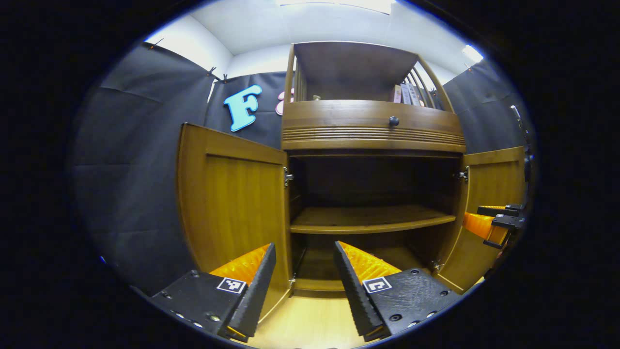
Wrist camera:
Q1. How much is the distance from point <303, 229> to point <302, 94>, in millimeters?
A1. 626

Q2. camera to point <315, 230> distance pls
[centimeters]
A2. 35.1

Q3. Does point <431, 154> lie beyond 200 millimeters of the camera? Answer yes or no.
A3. yes

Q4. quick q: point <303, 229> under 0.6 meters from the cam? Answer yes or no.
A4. yes

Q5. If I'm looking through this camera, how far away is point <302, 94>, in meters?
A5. 0.615

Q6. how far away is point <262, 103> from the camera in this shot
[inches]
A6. 31.1

